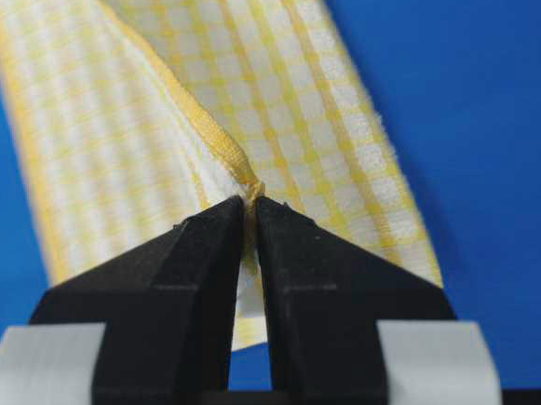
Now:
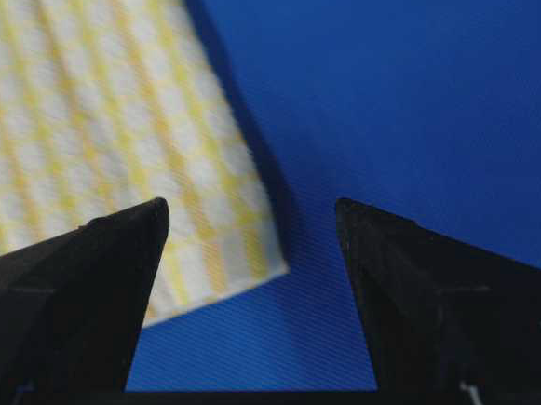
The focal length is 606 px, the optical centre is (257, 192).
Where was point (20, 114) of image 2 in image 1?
[171, 139]
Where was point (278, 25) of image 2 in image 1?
[402, 78]
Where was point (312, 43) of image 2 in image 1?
[431, 94]
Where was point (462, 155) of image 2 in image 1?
out of view
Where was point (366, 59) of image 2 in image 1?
[480, 110]
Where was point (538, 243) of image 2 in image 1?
out of view
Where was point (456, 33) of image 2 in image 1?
out of view
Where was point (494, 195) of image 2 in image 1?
out of view
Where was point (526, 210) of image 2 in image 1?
out of view
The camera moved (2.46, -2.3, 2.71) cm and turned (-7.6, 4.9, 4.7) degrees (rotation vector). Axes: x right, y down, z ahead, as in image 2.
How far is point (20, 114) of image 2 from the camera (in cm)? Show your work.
Same point in image 1: (171, 139)
Lens distortion: small
Without the rotation = (171, 139) rotated by (7.6, -4.9, -4.7) degrees = (107, 65)
Disparity in x = 107 - 20 = 87 px
Pixels from centre = 107 - 257 = -150 px
Depth = (focal length × move right - pixels from centre × move ahead) / disparity = (606 × 2.46 - (-150) × 2.71) / 87 = (1490.76 - (-406.5)) / 87 = 1897.26 / 87 = 21.8 cm
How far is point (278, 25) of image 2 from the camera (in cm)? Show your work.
Same point in image 1: (402, 78)
Lens distortion: small
Without the rotation = (402, 78) rotated by (7.6, -4.9, -4.7) degrees = (339, -15)
Disparity in x = 339 - 278 = 61 px
Pixels from centre = 339 - 257 = 82 px
Depth = (focal length × move right - pixels from centre × move ahead) / disparity = (606 × 2.46 - 82 × 2.71) / 61 = (1490.76 - 222.22) / 61 = 1268.54 / 61 = 20.8 cm
